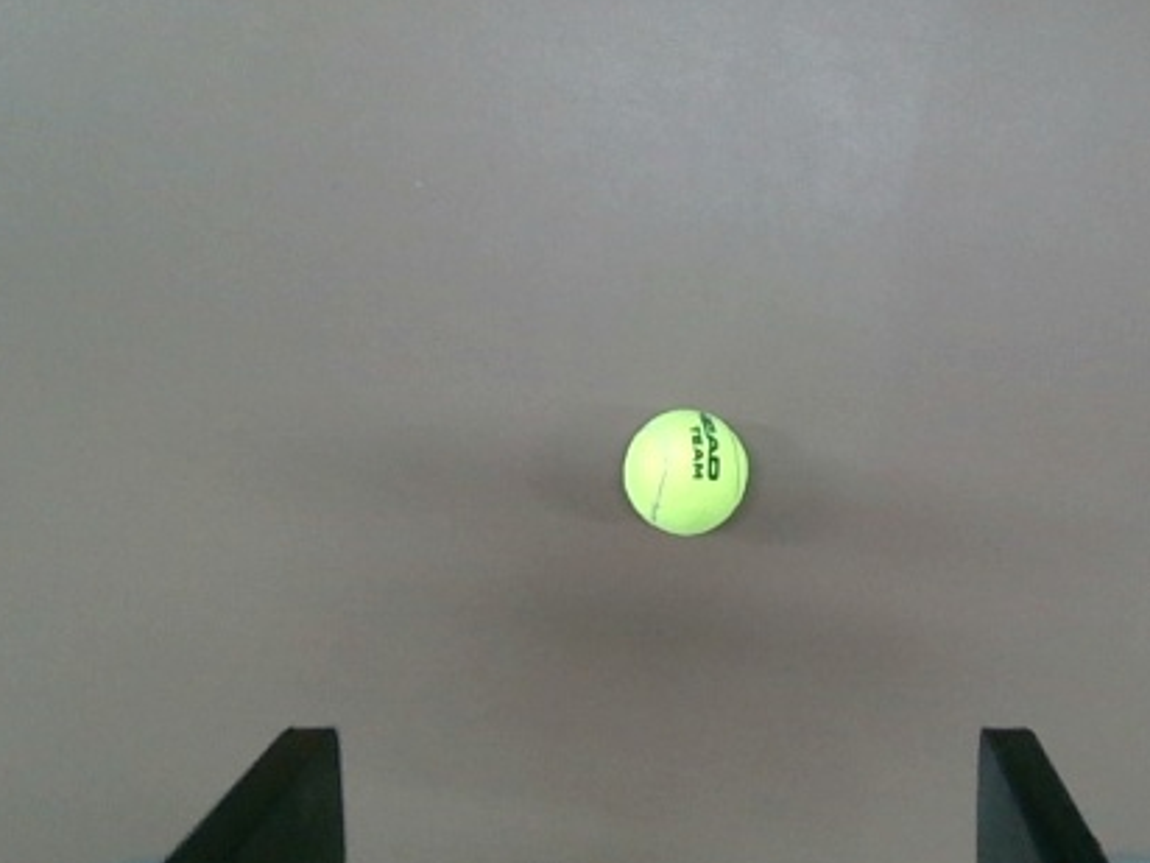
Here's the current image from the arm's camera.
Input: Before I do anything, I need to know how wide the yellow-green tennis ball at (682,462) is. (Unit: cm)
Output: 6.4 cm
